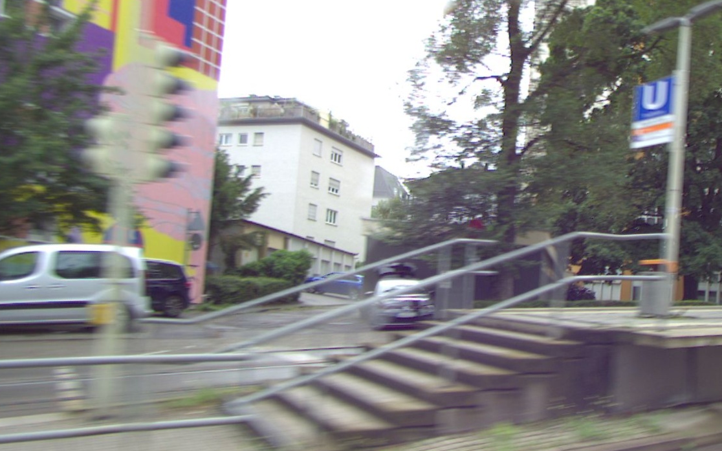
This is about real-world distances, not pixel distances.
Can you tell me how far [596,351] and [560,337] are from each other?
476mm

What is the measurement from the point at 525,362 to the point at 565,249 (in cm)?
2821

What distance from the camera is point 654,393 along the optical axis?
6178mm

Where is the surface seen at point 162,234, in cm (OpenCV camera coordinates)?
(-662, 34, 2312)

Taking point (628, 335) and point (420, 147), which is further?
point (420, 147)

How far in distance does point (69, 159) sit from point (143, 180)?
258 inches

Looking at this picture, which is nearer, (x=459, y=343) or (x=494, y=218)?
(x=459, y=343)

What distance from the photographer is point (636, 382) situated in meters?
6.10

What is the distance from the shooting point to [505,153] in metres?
17.7

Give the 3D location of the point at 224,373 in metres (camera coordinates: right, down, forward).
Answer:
(-1.55, 1.67, 7.67)

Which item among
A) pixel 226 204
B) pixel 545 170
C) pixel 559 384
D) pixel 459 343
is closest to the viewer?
pixel 559 384

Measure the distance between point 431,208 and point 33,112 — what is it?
32.3 ft

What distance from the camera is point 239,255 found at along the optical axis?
31202 mm

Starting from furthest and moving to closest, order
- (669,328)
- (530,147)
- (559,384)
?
1. (530,147)
2. (559,384)
3. (669,328)

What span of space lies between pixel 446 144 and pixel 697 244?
12189 mm

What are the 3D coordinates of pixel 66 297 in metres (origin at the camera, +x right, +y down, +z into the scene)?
(-5.74, 1.41, 13.67)

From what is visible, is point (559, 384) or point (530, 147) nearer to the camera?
point (559, 384)

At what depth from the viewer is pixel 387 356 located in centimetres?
643

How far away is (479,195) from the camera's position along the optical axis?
17.0m

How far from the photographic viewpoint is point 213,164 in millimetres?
28729

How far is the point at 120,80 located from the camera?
683cm

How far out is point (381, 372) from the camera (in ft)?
20.0

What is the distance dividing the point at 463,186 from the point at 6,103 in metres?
10.2
